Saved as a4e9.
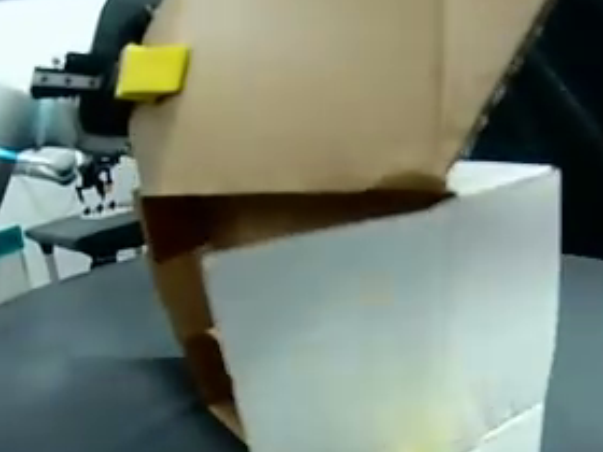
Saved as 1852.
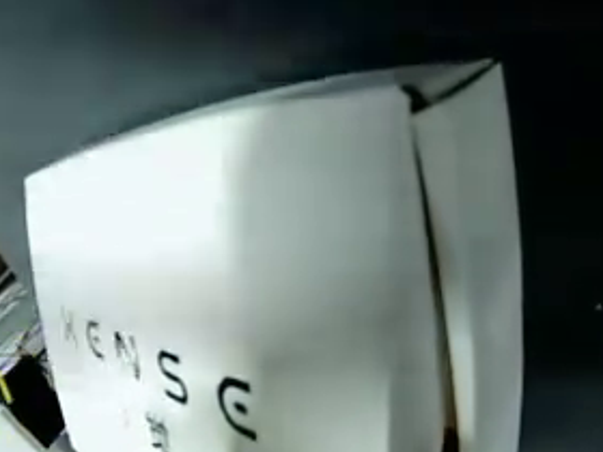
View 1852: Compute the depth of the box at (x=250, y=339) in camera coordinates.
9.6 cm
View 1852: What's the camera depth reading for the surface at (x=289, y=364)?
9.0 cm
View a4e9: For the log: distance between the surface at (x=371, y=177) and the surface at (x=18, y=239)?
277.7 cm
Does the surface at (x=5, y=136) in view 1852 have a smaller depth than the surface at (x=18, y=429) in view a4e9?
nope
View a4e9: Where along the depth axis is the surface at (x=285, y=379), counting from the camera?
8.5 cm
